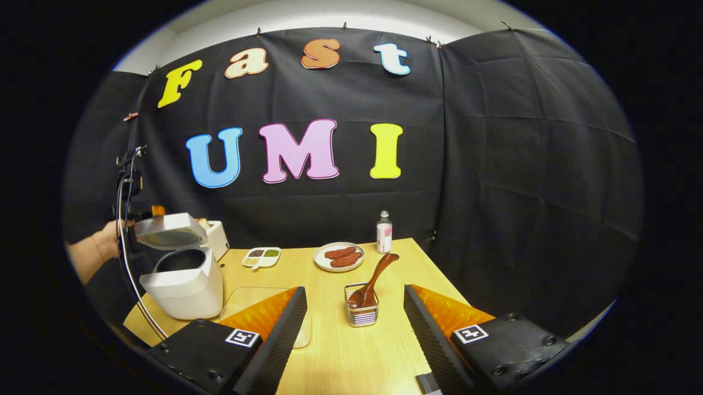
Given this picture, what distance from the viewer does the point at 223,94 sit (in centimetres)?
67.7

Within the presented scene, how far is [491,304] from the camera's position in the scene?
2.099ft

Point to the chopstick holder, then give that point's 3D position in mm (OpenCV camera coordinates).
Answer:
(361, 313), at (24, 304, 377)

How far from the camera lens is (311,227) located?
936 millimetres

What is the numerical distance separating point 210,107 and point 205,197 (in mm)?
523

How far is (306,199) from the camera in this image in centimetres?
89.8

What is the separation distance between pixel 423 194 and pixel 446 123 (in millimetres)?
466

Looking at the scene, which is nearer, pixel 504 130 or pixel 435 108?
pixel 504 130

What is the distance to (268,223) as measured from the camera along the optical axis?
89.9 cm

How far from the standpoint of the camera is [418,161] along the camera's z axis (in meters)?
0.937

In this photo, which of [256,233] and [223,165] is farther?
[256,233]

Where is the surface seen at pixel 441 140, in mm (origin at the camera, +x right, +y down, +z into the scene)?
(478, -347, 929)

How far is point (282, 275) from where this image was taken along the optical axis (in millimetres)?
628

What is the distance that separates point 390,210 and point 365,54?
959 mm

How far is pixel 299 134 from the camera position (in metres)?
0.817

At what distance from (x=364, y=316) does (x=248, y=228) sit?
763mm

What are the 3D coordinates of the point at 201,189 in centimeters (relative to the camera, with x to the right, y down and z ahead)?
(-75.9, -4.9, 77.5)

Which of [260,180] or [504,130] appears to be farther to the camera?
[260,180]
